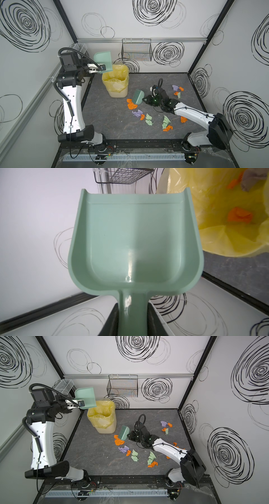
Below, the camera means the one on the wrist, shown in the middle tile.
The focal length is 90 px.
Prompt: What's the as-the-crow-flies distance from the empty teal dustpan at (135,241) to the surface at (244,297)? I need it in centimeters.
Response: 55.6 centimeters

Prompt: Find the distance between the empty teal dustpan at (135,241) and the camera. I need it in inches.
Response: 5.0 inches

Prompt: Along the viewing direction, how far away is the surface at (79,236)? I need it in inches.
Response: 4.5 inches

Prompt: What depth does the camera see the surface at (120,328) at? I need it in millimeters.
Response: 76 millimeters

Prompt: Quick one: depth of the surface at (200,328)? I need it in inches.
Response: 13.0 inches

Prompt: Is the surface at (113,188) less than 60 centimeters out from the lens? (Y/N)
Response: Y

